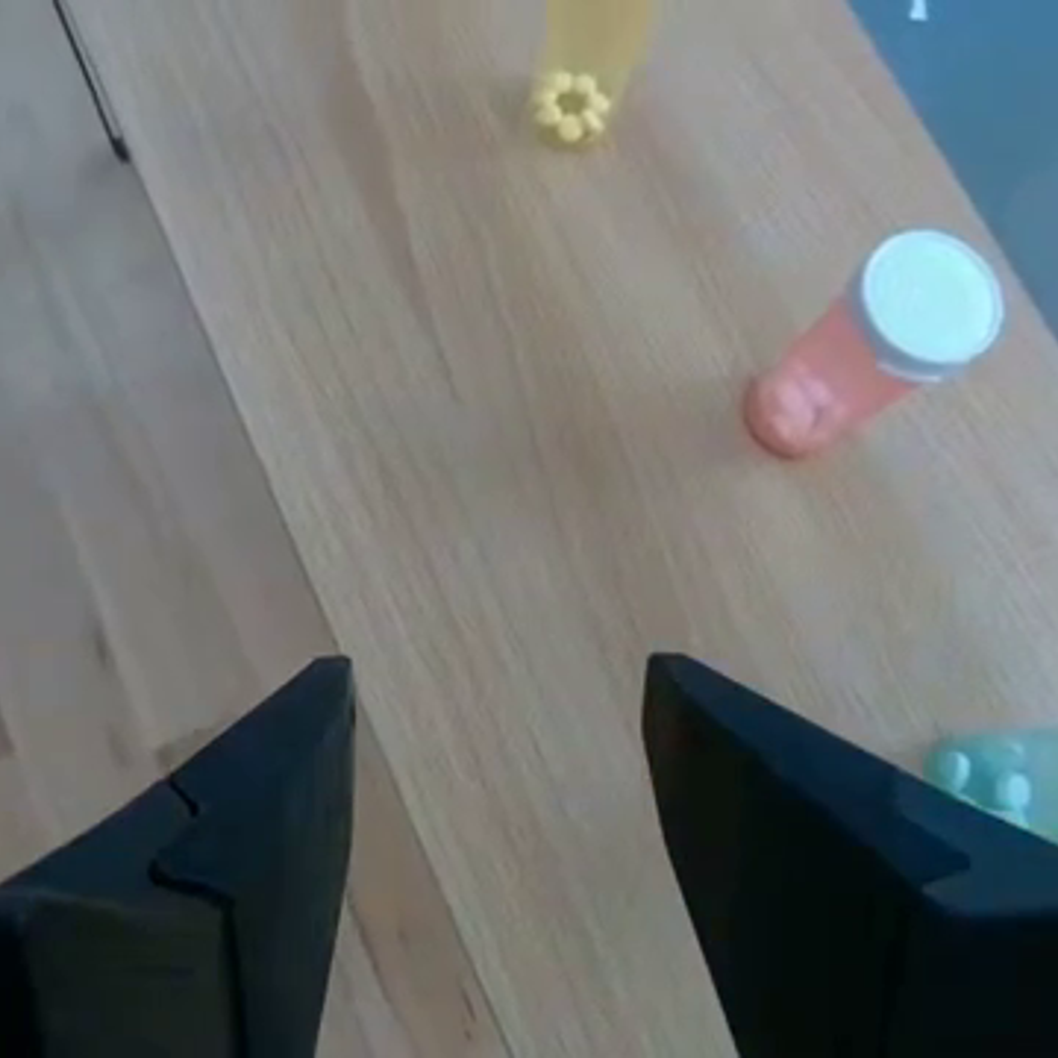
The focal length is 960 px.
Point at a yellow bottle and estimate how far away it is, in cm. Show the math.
Position in the image: (592, 48)
Endpoints: (543, 62), (627, 77)
Apparent size = √((627 − 543)² + (77 − 62)²) = 85 px
Actual size ≈ 2.1 cm
Distance = focal length × actual size / apparent size = 960 × 2.1 / 85 = 23.7 cm
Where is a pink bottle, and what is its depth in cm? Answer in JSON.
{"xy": [912, 321], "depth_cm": 16.9}
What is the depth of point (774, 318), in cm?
23.7
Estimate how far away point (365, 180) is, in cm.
23.9
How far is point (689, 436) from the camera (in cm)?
22.9
